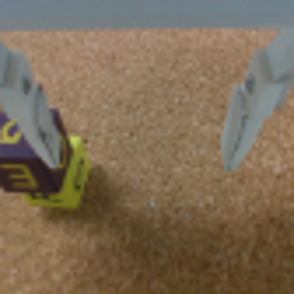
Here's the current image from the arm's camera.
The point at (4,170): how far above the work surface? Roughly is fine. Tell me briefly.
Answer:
Measured up from the work surface, the point at (4,170) is at 0.06 m.
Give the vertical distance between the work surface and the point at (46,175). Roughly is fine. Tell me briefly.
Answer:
Measured up from the work surface, the point at (46,175) is at 0.05 m.
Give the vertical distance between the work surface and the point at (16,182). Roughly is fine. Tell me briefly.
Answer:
Measured up from the work surface, the point at (16,182) is at 0.05 m.
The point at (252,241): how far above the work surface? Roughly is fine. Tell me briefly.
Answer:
Relative to the work surface, the height of the point at (252,241) is 0.00 m.
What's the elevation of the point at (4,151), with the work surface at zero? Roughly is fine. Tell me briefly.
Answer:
Measured up from the work surface, the point at (4,151) is at 0.07 m.
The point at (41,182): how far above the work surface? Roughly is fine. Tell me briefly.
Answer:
Relative to the work surface, the height of the point at (41,182) is 0.05 m.
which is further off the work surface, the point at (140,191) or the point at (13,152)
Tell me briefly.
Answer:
Of the point at (140,191) and the point at (13,152), the point at (13,152) is higher.
